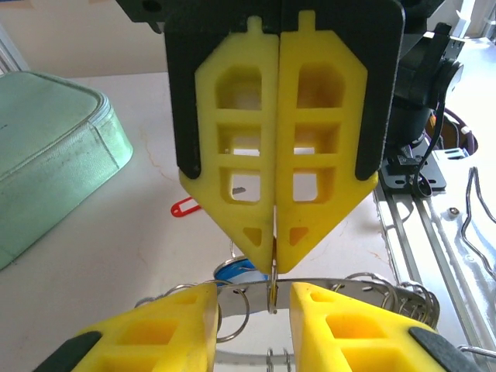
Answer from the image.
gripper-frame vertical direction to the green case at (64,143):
down
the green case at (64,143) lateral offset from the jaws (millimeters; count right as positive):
-212
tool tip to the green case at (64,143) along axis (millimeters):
259
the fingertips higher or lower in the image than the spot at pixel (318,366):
higher
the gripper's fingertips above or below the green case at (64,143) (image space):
below
